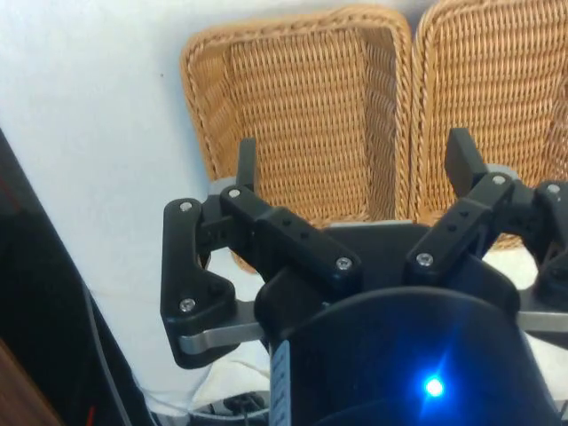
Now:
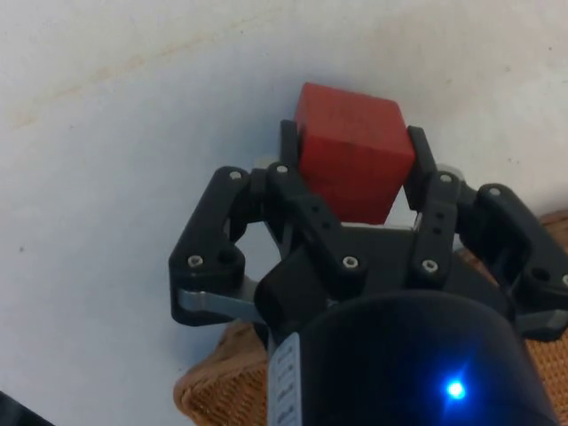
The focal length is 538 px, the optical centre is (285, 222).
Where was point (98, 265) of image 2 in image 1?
out of view
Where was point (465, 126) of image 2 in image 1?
out of view
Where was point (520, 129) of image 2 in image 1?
out of view
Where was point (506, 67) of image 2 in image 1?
out of view
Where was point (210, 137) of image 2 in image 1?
out of view
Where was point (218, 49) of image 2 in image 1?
out of view
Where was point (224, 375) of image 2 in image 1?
[242, 36]
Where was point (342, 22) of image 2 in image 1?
out of view
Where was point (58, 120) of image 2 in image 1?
out of view
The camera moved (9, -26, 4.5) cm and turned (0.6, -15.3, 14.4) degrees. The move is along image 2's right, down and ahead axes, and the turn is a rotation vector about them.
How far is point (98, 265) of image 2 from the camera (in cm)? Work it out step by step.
In image 1: out of view, so can't triangulate
Estimated depth ≈ 41.1 cm
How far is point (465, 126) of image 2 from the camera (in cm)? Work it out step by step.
In image 1: out of view, so can't triangulate
Estimated depth ≈ 32.3 cm
